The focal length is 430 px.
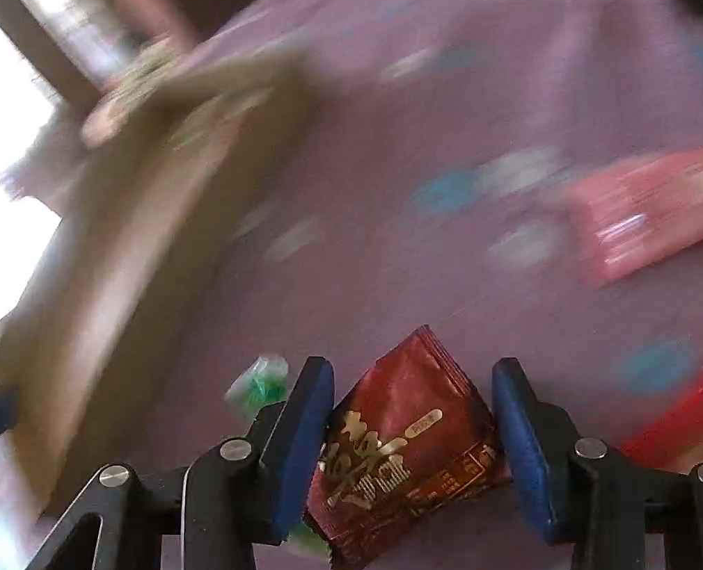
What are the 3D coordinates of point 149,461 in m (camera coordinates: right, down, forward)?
(-0.099, 0.085, 0.177)

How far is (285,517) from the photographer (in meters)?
0.069

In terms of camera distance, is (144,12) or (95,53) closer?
(144,12)

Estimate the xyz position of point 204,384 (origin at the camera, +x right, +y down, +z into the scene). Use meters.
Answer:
(-0.067, 0.045, 0.182)

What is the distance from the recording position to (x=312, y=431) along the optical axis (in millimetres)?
93

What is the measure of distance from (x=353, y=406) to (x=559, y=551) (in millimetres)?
72

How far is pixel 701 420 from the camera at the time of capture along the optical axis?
77 mm

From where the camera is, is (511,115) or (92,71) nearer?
(511,115)

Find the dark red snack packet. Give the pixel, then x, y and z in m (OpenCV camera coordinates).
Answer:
[407,448], at (0.012, 0.037, 0.092)

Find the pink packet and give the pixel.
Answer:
(675,208)

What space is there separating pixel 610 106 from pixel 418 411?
0.497 ft

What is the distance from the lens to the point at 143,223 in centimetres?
27.9

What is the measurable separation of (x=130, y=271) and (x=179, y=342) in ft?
0.285

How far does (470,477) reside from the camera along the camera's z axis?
3.42 inches

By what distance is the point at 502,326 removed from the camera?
13.3 cm

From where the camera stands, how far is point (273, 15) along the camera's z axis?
0.382 metres

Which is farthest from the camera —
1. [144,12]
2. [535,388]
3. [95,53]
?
[95,53]

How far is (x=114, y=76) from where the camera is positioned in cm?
255.0

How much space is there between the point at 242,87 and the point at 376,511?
28.0cm
